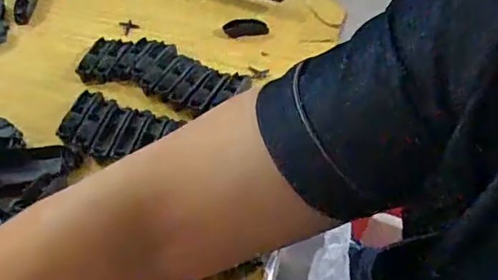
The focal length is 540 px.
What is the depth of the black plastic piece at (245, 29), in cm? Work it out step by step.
Endpoints: (222, 30), (267, 25)
True span ≈ 5.2 cm
Span in the image = √((267 − 222)² + (30 − 25)²) = 45 px
Distance = focal length × true span / span in the image = 540 × 5.2 / 45 = 62.4 cm
